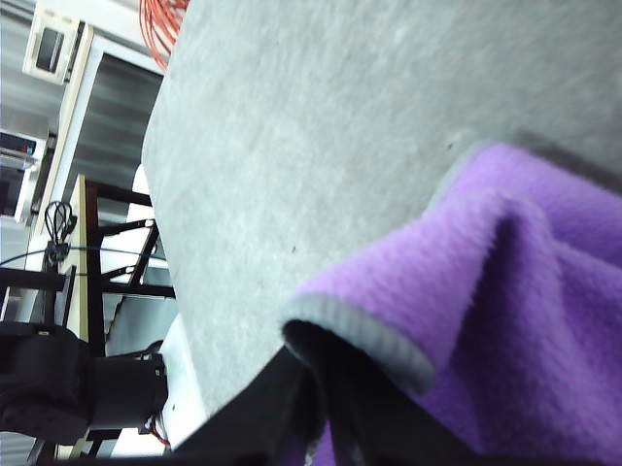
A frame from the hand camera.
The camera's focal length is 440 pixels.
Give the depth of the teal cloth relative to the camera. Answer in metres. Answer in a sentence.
I'd need a view that shows the teal cloth, and this one doesn't.
In this picture, how far from the camera is point (x=419, y=371)? Answer in metres. Tell me briefly.
The depth is 0.080 m.
